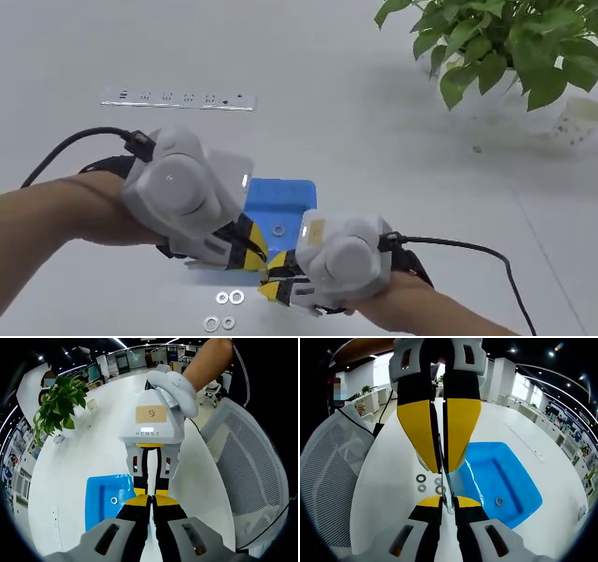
How far is point [178, 458] from where the picture was taken? Roughly is fine. Say it as you would aloud.
Answer: Two hundred seventy-one millimetres
Determine whether point [160, 493] or point [178, 434] is closer to the camera.
Answer: Point [178, 434]
Who's farther from the camera here, point [107, 490] or point [121, 387]?
Answer: Point [121, 387]
Is point [230, 486] further back in the scene than point [155, 443]? Yes or no?
Answer: Yes
What distance is there between point [178, 458] and point [230, 486]? Roughly is fine. Say it as you would aloud.
Answer: Two hundred fourteen millimetres
